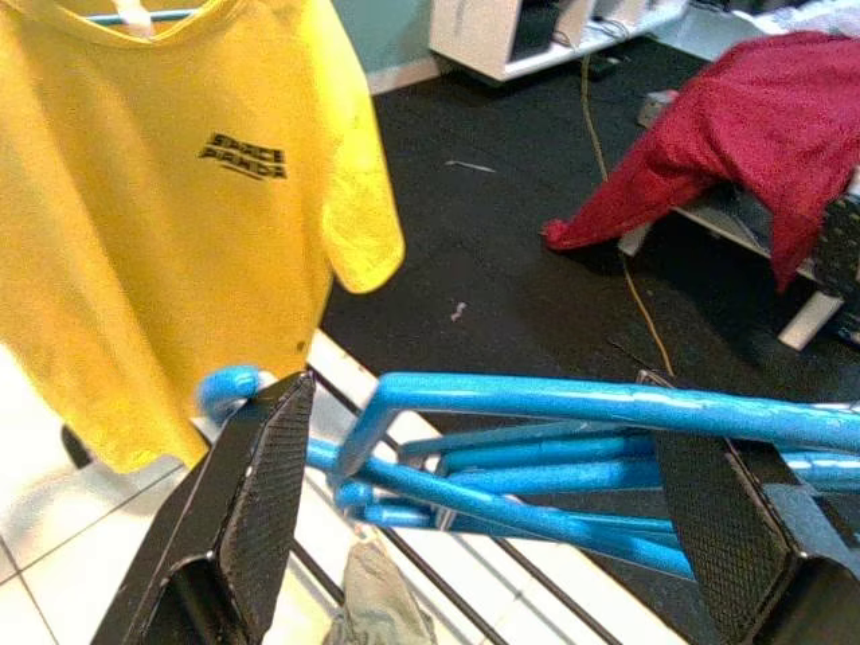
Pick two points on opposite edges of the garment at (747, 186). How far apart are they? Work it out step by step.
Actual span ≈ 39.7 cm
Endpoints: (668, 107), (811, 250)
Span in pixels = √((811 - 668)² + (250 - 107)²) = 202 px
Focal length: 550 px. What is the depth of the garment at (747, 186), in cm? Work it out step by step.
Depth = focal length · actual span / span in pixels = 550 · 39.7 / 202 = 108.1 cm
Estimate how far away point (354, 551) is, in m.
0.77
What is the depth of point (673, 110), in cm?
112.8
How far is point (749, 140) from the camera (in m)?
1.03
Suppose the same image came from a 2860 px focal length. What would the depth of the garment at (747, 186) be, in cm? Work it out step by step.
Depth = focal length · actual span / span in pixels = 2860 · 39.7 / 202 = 562.1 cm
